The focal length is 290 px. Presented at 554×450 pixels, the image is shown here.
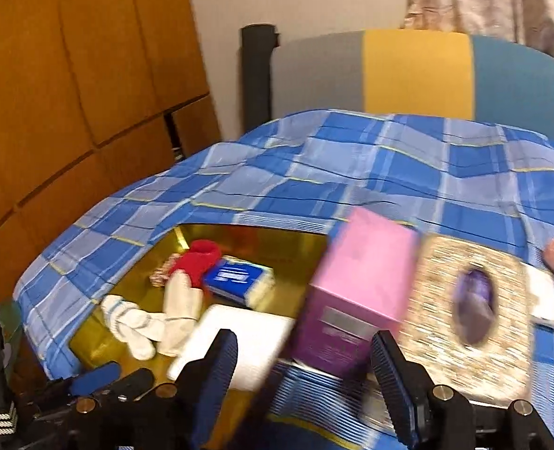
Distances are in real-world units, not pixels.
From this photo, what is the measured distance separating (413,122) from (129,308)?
822mm

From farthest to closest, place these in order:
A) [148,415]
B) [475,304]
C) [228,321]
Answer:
[228,321] > [475,304] > [148,415]

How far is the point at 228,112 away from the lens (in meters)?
1.53

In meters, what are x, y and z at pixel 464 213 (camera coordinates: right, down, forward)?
(0.319, -0.029, 0.423)

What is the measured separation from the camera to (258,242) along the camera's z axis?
1.364 feet

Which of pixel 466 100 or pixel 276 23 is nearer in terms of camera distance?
pixel 466 100

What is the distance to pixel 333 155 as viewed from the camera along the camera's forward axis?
0.66 metres

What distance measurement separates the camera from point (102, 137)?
0.95 meters

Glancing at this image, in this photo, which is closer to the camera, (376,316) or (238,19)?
(376,316)

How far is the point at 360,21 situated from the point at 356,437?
1.33 metres

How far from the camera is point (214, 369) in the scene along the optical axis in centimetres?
8.8

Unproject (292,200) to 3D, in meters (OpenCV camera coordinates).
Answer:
(0.030, -0.047, 0.548)

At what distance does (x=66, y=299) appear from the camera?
45.3 centimetres

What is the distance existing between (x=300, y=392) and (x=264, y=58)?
124.9 cm

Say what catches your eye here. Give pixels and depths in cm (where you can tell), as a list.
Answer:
- purple box [353,296]: 17.4 cm
- glittery tissue box [470,306]: 16.9 cm
- white cloth [240,343]

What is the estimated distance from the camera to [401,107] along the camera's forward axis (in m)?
0.85

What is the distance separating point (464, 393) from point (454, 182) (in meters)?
0.56

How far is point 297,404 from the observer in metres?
0.23
